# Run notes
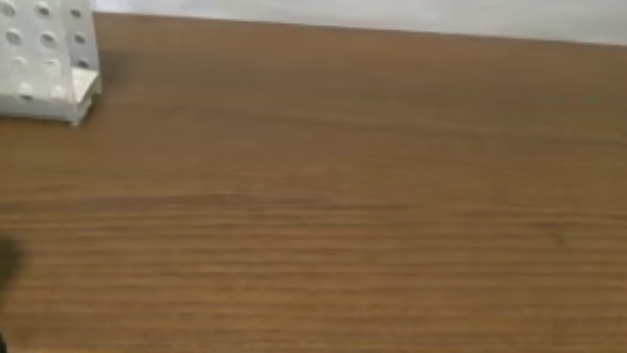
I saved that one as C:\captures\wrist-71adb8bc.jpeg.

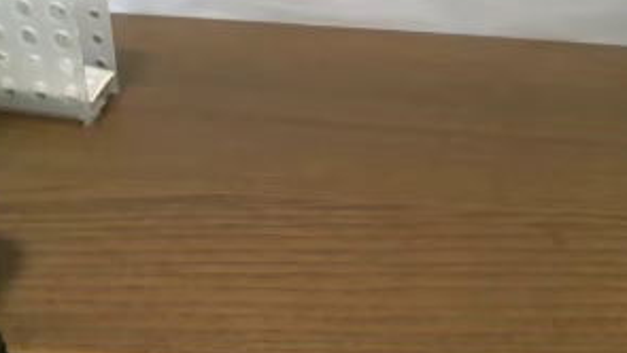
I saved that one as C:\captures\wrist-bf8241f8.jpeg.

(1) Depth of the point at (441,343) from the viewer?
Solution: 32.8 cm
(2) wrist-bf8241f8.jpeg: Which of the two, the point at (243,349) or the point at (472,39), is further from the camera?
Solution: The point at (472,39)
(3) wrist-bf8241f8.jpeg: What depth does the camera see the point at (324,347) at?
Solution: 32.3 cm
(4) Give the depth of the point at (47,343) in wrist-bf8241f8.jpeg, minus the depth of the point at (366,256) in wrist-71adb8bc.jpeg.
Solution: -5.8 cm
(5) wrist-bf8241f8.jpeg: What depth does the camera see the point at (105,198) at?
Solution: 40.9 cm
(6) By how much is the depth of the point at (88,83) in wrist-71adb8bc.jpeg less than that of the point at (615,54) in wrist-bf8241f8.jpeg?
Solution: 13.5 cm
